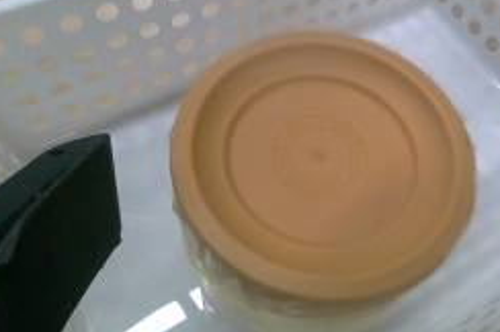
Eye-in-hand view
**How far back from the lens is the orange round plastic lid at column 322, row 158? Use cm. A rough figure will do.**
12 cm

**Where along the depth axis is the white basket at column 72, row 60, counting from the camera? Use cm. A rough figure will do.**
18 cm

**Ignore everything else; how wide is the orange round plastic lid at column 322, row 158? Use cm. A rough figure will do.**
8 cm

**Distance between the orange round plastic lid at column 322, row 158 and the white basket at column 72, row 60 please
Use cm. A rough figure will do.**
12 cm

